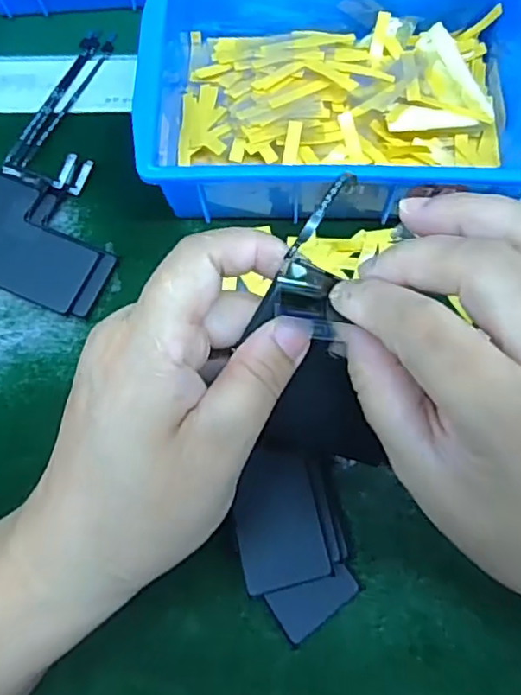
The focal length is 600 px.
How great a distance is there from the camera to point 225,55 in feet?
1.060

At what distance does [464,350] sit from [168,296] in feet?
0.278

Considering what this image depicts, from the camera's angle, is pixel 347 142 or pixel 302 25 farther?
pixel 302 25

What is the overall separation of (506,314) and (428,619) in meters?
0.176

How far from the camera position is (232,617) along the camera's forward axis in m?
0.283

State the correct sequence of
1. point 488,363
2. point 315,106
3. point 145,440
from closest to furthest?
point 488,363, point 145,440, point 315,106

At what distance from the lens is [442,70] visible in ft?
1.007

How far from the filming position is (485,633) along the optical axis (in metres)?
0.283

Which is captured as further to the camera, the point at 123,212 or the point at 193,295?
the point at 123,212

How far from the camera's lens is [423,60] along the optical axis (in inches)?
12.41

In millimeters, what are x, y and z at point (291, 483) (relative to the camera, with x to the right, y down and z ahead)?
(13, 55, 274)

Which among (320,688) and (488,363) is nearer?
(488,363)

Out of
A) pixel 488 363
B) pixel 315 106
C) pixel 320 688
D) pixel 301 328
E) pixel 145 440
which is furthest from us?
pixel 315 106

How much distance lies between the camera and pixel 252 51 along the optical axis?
32.1cm

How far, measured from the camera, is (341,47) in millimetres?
326

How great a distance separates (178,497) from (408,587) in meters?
0.150

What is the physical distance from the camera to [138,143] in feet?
0.874

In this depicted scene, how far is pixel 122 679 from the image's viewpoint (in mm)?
281

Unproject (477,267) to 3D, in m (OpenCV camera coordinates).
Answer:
(0.058, -0.022, 0.158)

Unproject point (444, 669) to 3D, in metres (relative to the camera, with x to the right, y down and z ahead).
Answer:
(0.076, 0.129, 0.279)

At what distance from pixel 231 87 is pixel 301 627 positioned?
0.262 m

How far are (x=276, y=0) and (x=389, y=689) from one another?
0.350 metres

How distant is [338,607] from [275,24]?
309 mm
